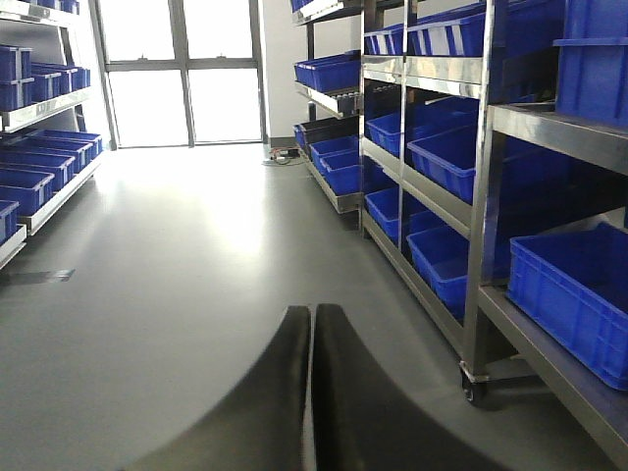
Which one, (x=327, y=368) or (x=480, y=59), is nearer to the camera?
(x=327, y=368)

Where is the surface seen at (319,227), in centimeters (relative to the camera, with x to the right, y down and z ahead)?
(3.6, 3.8, 292.2)

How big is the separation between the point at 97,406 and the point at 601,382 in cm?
137.8

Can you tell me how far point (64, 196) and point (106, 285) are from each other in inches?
42.83

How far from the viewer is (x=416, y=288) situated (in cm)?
190.9

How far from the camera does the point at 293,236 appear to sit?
2.793 metres

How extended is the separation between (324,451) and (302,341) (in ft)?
0.066

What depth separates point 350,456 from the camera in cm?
6.0

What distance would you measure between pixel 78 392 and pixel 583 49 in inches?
66.95

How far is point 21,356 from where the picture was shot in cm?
179.3

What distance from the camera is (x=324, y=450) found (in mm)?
90

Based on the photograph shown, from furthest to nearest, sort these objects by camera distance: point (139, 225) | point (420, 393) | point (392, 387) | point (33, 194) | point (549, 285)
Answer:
point (139, 225) → point (33, 194) → point (420, 393) → point (549, 285) → point (392, 387)

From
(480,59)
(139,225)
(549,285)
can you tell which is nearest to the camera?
(549,285)

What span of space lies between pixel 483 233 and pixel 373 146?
1.171 meters

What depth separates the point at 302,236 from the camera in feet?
9.137

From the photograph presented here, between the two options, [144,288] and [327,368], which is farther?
[144,288]

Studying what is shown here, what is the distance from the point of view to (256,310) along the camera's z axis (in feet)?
6.659

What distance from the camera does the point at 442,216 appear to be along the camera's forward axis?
159.6cm

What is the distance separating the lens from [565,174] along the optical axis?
4.651 ft

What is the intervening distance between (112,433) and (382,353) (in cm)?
88.6

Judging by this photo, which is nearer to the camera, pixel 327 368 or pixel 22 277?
pixel 327 368

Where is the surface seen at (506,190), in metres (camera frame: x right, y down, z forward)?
(0.542, -0.085, 1.369)

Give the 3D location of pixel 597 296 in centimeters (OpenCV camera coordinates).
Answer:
(55.6, 14.9, 96.0)
